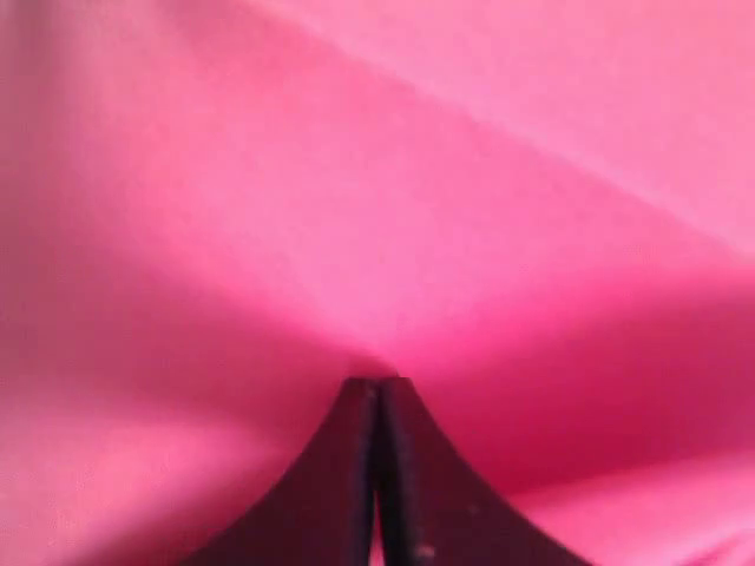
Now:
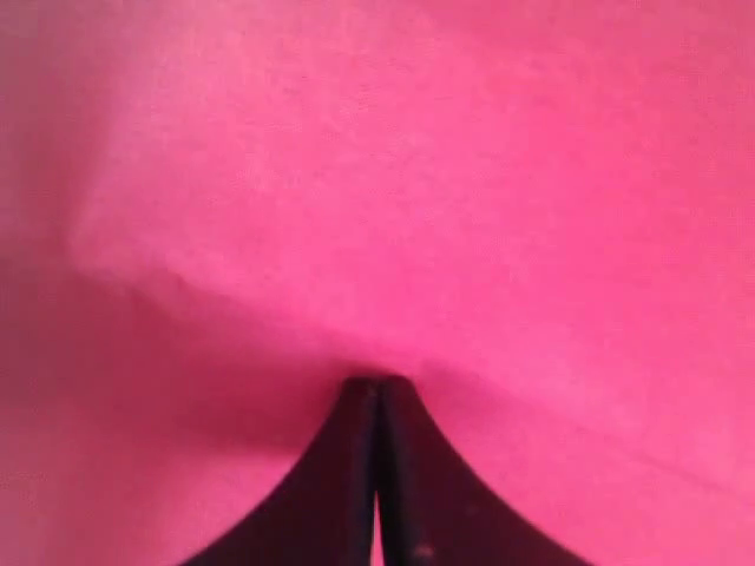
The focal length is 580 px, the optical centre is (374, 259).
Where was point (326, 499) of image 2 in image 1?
on the gripper
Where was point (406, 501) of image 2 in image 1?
on the gripper
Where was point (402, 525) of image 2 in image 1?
on the gripper
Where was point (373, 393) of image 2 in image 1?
on the gripper
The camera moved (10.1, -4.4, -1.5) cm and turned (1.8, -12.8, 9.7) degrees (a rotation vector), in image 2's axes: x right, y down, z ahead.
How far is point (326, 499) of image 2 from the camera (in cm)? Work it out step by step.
Same point in image 1: it moves with the camera, so can't triangulate
Depth: about 7.4 cm
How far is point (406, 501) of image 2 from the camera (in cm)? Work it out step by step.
Same point in image 1: it moves with the camera, so can't triangulate
Depth: about 7.5 cm
